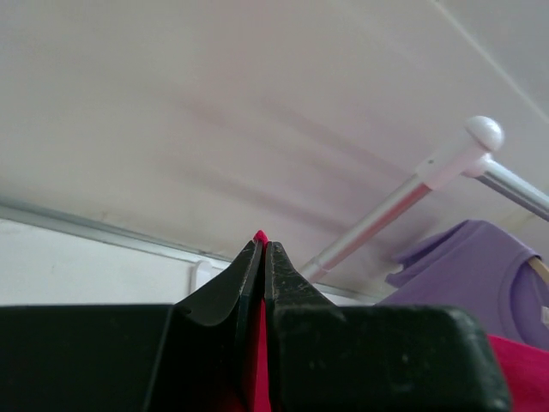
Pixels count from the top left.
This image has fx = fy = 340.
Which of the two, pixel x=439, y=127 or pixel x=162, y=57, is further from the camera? Farther: pixel x=439, y=127
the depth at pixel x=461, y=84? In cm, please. I'd estimate 52 cm.
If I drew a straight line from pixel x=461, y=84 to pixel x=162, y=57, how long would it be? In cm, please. Straight line: 44 cm.
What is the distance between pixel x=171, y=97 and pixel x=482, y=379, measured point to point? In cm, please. My estimate is 48 cm.
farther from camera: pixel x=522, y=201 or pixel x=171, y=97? Pixel x=171, y=97 lies farther out.
